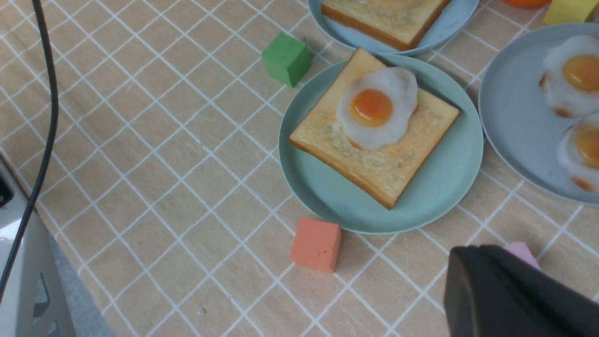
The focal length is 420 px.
Input: Can you tell if the surface at (263, 261) is closer to the camera than the surface at (72, 288)? Format: JSON
Output: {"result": true}
Input: Compare the surface at (334, 136) with the surface at (41, 81): which one is closer to the camera? Format: JSON
Output: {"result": "surface at (334, 136)"}
Input: what's the real distance the surface at (263, 261) to the surface at (334, 136)
Measure in centimetres. Format: JSON
Output: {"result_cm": 13.2}
Input: camera to the surface at (413, 265) distance pls
Measure in centimetres. Format: JSON
Output: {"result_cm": 36.6}
Input: Could you estimate how far the surface at (141, 197) is from the camera? Measure in centimetres. Format: JSON
Output: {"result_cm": 43.1}
Input: What's the distance between the surface at (413, 265) and the surface at (41, 81)? Measure in centimetres. Format: JSON
Output: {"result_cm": 47.6}
Input: Where along the depth axis is the surface at (580, 95), counting from the camera? Measure in centimetres. Format: JSON
Output: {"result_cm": 39.7}
